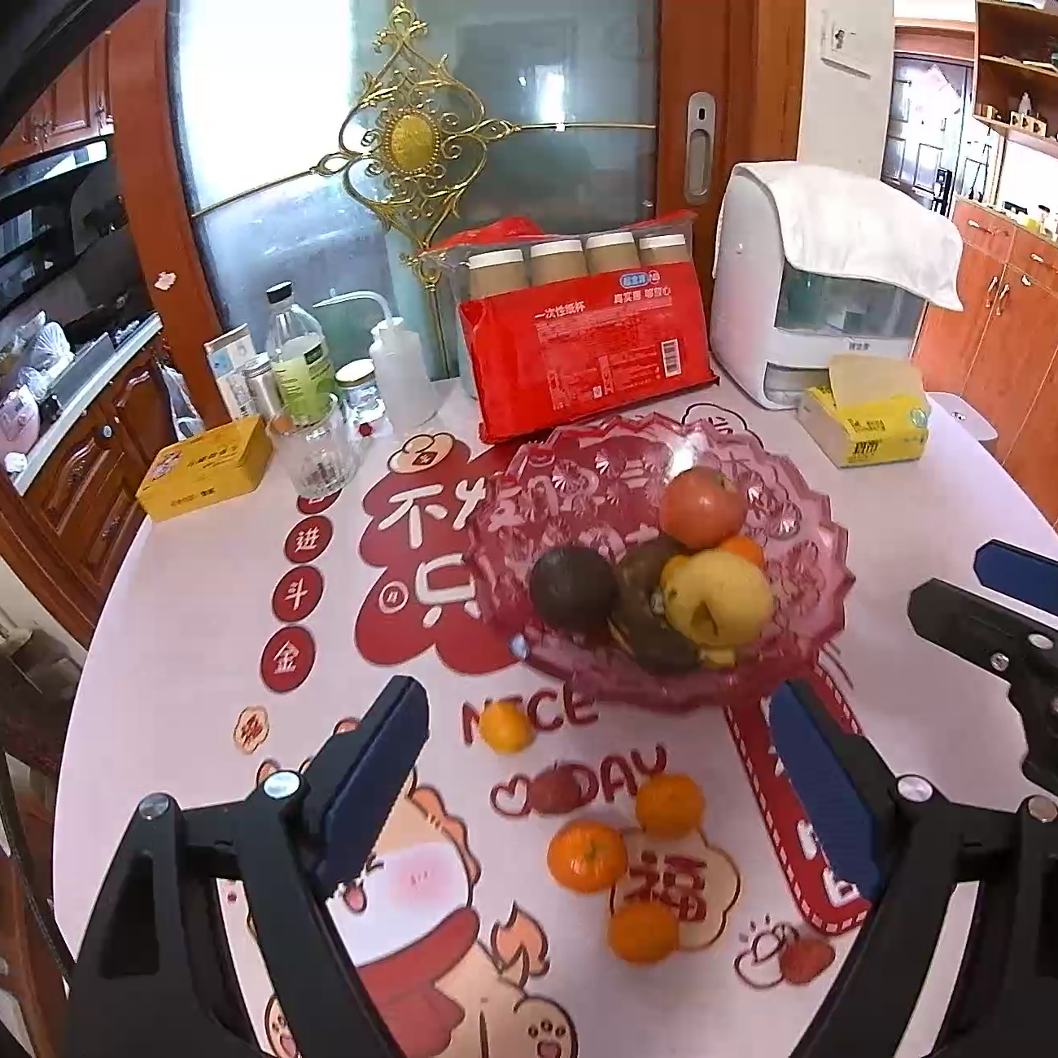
(1) Does dragging the yellow tissue box at (868,416) leftward take it away from the middle of the image?
Solution: no
(2) Which side of the yellow pear do I nudge, left or right, so it ends up farther from the middle of the image?
Solution: left
(3) Would it be wrong to call the yellow tissue box at (868,416) the smaller one compared with the dark avocado?
Solution: yes
